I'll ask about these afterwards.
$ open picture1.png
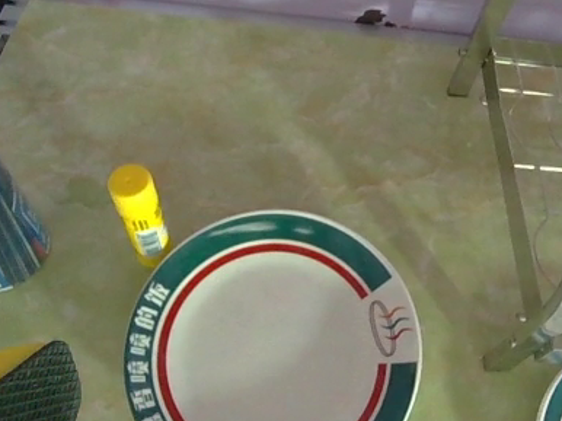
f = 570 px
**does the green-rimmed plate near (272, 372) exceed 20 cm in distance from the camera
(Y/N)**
Y

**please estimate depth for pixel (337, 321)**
42.6 cm

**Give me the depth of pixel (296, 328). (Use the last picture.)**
42.4 cm

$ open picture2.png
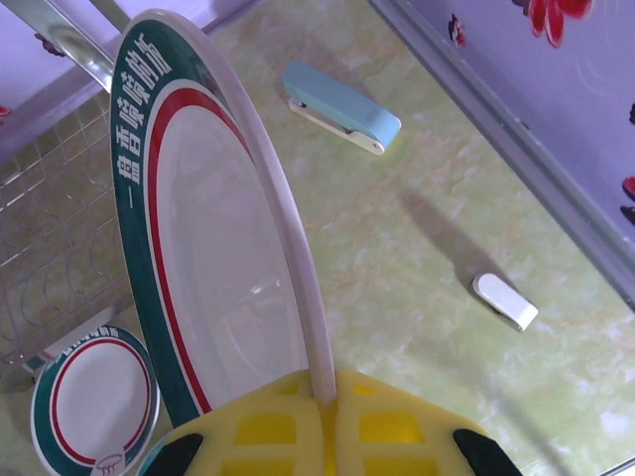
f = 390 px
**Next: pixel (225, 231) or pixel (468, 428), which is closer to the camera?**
pixel (468, 428)

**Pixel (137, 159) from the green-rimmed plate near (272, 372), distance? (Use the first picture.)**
21.2 cm

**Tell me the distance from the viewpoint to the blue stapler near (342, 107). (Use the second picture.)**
43.5 cm

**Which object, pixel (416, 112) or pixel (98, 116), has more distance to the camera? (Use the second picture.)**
pixel (98, 116)

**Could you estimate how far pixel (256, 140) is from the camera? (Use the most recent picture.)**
7.7 cm

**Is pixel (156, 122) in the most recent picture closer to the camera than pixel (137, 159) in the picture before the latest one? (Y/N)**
Y

